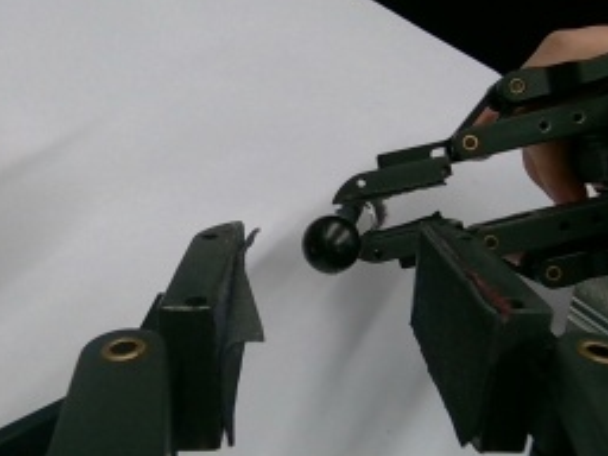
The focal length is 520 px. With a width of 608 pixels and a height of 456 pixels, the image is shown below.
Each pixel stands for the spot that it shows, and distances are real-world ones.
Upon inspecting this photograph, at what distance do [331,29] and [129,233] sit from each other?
269mm

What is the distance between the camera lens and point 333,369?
229 mm

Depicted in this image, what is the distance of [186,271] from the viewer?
3.27 inches

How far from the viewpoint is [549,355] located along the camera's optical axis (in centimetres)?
7.1

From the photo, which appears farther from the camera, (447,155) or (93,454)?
(447,155)

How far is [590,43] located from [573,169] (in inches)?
1.90

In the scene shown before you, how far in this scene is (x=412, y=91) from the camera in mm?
401

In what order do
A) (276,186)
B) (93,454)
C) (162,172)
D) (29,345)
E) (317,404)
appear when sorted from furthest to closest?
(276,186), (162,172), (317,404), (29,345), (93,454)

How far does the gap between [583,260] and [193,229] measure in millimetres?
167

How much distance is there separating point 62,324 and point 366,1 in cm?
40.2

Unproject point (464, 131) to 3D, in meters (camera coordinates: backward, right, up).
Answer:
(-0.166, 0.050, 0.030)

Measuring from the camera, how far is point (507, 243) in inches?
6.62

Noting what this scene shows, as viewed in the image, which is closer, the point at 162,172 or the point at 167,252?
the point at 167,252

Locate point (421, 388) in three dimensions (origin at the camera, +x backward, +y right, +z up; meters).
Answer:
(-0.238, 0.054, -0.074)

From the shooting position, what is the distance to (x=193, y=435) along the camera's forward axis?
7.5 cm

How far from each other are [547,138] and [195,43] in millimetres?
259

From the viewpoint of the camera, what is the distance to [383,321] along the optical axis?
255mm

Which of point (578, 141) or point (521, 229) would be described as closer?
point (521, 229)

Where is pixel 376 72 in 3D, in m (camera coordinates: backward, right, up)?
(-0.403, 0.055, 0.120)

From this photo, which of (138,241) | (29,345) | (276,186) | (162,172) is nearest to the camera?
(29,345)

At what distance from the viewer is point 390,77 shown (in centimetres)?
40.5

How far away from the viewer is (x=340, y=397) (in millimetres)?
222

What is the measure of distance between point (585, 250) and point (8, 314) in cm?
20.9
